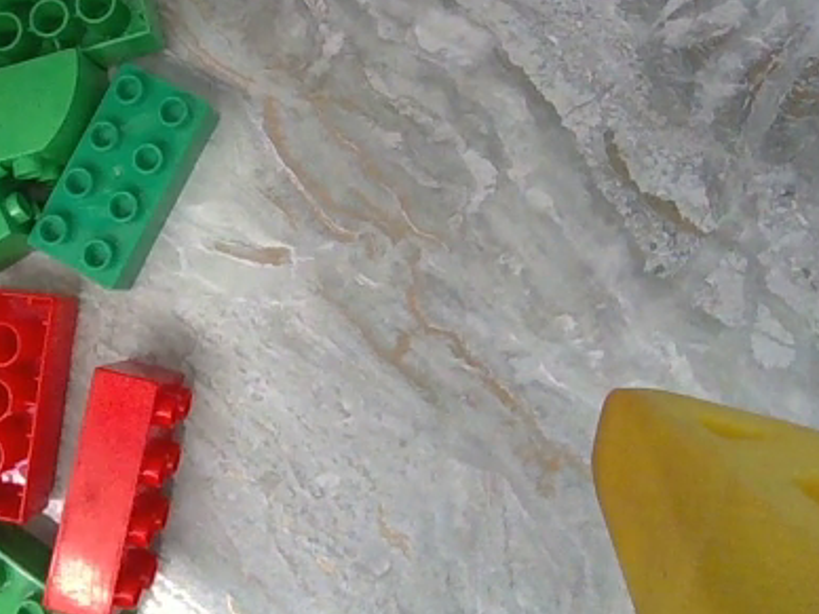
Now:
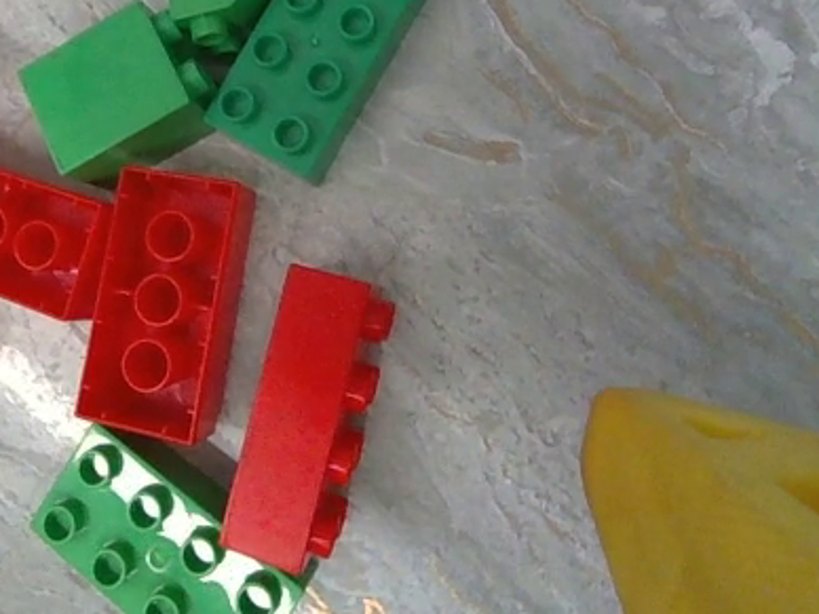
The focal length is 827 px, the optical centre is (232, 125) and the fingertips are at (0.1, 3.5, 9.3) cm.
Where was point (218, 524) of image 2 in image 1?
[43, 588]
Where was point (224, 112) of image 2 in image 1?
[43, 238]
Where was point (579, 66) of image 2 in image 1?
[336, 182]
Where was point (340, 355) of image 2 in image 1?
[138, 439]
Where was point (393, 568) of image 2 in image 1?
[198, 610]
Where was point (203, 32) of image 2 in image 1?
[23, 171]
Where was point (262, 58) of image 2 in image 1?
[73, 190]
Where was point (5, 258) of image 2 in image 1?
out of view
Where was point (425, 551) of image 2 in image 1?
[222, 593]
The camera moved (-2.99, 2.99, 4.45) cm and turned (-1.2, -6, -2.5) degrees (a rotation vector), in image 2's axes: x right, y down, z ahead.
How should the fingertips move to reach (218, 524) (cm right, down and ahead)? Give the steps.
Match in image 1: (43, 588)
Lens distortion: small
Corrected for the turn = (43, 588) rotated by (1.2, 6, 2.5) degrees = (115, 550)
Disparity in x = 115 - 218 = -103 px
Pixels from centre = 115 - 232 = -117 px
Depth = (focal length * move right - pixels from centre * move ahead) / disparity = (827 * (-2.99) - (-117) * 4.45) / (-103) = (-2472.73 - (-520.65)) / (-103) = -1952.08 / (-103) = 19.0 cm
Right of the camera = (x - centre x) * depth / focal length = (218 - 232) * 19.0 / 827 = -0.3 cm
Down from the camera = (y - centre y) * depth / focal length = (524 - 125) * 19.0 / 827 = 9.2 cm
Offset = (right, down, depth) - fingertips = (-0.3, 9.2, 19.0) - (0.1, 3.5, 9.3) = (-0.4, 5.7, 9.7) cm
Between the fingers? no
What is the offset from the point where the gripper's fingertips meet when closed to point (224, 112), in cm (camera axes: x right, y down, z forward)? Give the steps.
Match in image 1: (43, 238)
Lens distortion: small
Corrected for the turn = (43, 238) rotated by (1.2, 6, 2.5) degrees = (128, 212)
Disparity in y = 212 - 112 = 100 px
Pixels from centre = 212 - 125 = 87 px
Depth = (focal length * move down - pixels from centre * move ahead) / disparity = (827 * 2.99 - 87 * 4.45) / 100 = (2472.73 - 387.15) / 100 = 2085.58 / 100 = 20.9 cm
Right of the camera = (x - centre x) * depth / focal length = (224 - 232) * 20.9 / 827 = -0.2 cm
Down from the camera = (y - centre y) * depth / focal length = (112 - 125) * 20.9 / 827 = -0.3 cm
Offset = (right, down, depth) - fingertips = (-0.2, -0.3, 20.9) - (0.1, 3.5, 9.3) = (-0.3, -3.8, 11.6) cm
Between the fingers? no
